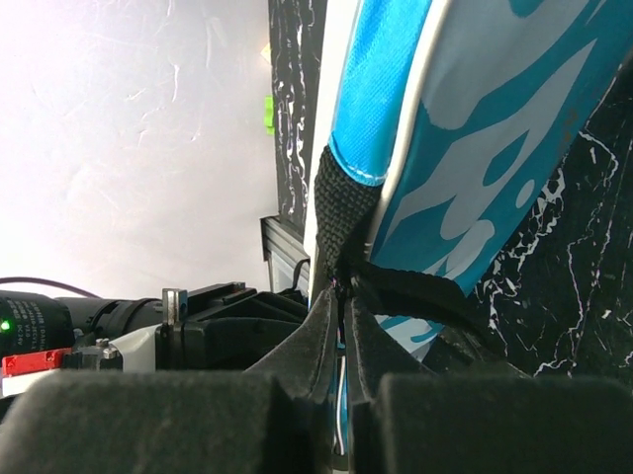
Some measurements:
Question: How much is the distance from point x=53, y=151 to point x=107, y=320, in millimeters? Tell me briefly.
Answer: approx 529 mm

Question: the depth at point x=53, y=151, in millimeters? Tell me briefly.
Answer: I'd estimate 684 mm.

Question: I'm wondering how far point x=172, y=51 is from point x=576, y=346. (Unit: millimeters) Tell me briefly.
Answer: Best guess: 702 mm.

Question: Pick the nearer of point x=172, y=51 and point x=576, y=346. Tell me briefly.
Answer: Closer: point x=576, y=346

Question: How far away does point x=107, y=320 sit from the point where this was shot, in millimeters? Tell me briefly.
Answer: It's roughly 270 mm from the lens.

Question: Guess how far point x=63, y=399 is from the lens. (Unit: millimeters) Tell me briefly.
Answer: Roughly 34 mm.

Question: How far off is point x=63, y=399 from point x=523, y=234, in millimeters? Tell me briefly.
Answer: Somewhere around 364 mm.

